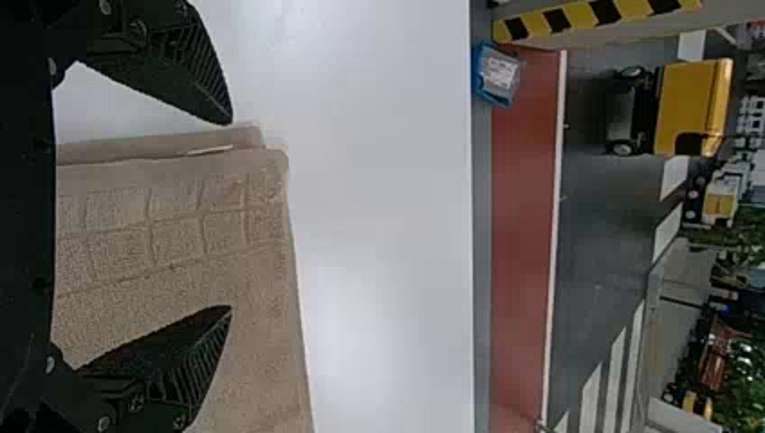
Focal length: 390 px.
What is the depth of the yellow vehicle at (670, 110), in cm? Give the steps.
True span ≈ 70.9 cm
Endpoints: (670, 65), (670, 156)
Span in pixels = 156 - 65 = 91 px
Distance from the camera = focal length · true span / span in pixels = 390 · 70.9 / 91 = 303.9 cm
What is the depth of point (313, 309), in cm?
34.5
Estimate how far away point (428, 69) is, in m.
0.400
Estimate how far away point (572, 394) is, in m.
3.752
